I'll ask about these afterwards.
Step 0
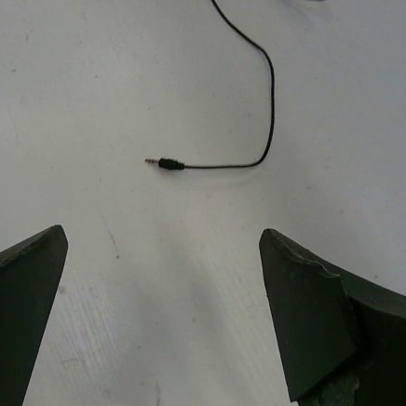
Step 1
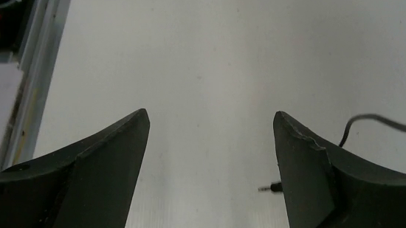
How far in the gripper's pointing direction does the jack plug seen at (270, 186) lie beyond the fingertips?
Ignoring sideways offset, the jack plug seen at (270, 186) is ahead of the fingertips along the gripper's axis by 3.2 cm.
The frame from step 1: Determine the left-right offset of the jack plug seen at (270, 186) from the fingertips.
Compared with the fingertips, the jack plug seen at (270, 186) sits off to the side by 5.8 cm right.
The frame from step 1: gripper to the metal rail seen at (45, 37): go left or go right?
To reach the metal rail seen at (45, 37), the hand has to go left.
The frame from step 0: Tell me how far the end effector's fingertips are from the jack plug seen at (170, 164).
The separation between the fingertips and the jack plug seen at (170, 164) measures 15.1 cm.
